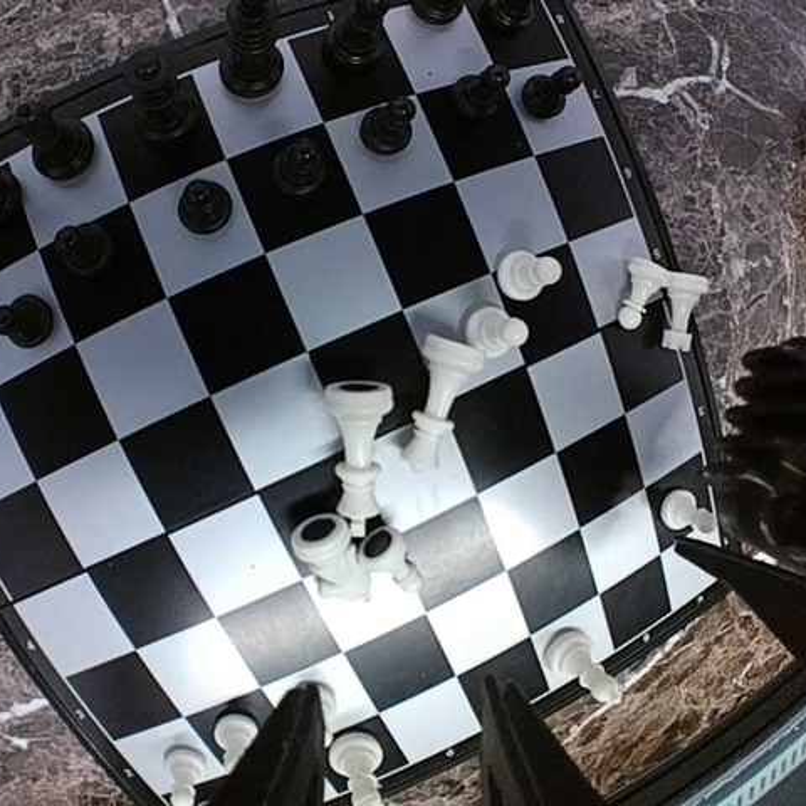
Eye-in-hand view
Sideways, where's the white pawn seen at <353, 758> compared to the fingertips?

1.5 centimeters left.

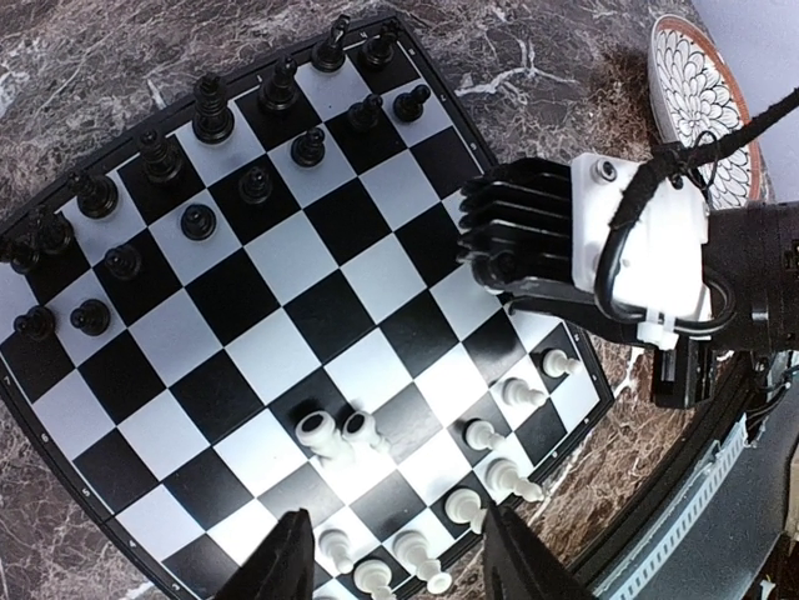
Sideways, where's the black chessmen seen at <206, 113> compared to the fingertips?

7.5 centimeters left.

